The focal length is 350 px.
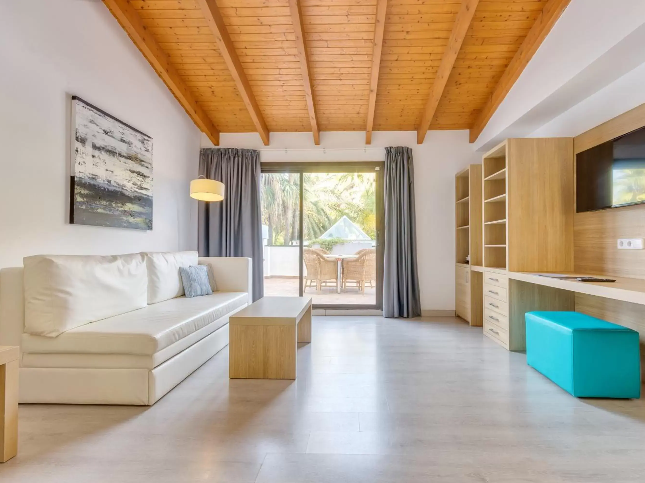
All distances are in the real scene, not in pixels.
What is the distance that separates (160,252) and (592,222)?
378 cm

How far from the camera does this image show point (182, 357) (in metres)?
2.41

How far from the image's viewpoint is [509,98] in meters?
3.65

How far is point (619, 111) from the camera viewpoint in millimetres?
2532

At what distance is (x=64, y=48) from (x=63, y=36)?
9 centimetres

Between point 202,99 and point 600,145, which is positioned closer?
point 600,145

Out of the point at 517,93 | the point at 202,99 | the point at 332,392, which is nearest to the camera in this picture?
the point at 332,392

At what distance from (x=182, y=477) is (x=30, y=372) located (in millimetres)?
1296

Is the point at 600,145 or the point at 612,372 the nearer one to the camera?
the point at 612,372

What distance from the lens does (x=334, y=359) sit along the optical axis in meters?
2.86

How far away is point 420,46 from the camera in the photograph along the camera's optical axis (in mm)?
3453

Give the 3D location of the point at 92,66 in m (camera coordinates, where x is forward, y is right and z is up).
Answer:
(3.03, -1.91, 1.46)

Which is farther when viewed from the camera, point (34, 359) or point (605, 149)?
point (605, 149)

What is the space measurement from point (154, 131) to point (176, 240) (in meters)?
1.30

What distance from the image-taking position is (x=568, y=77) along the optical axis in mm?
2624

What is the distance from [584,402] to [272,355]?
195 cm

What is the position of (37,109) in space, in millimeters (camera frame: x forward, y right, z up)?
(2507, -1949, 903)

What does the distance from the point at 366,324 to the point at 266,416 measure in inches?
95.0

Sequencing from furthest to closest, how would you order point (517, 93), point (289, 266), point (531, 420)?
1. point (289, 266)
2. point (517, 93)
3. point (531, 420)

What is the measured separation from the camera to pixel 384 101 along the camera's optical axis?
4.26 m

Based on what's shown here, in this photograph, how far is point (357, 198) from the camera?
17.6ft

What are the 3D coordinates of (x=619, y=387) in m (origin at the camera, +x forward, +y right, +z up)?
(2.04, 1.77, -0.87)

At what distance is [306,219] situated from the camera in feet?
16.8
